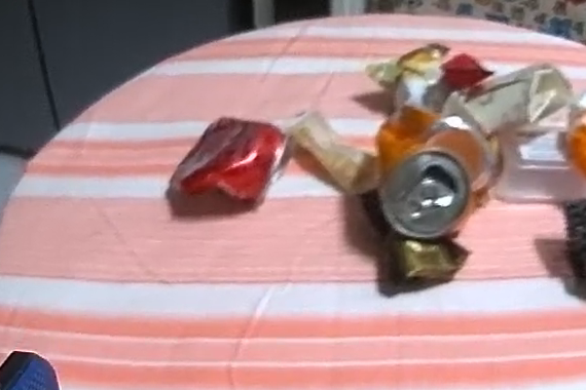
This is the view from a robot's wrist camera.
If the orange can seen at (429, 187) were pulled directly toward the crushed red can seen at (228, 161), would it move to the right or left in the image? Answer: left
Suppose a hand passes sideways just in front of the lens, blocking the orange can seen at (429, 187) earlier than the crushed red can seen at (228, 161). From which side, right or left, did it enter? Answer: right
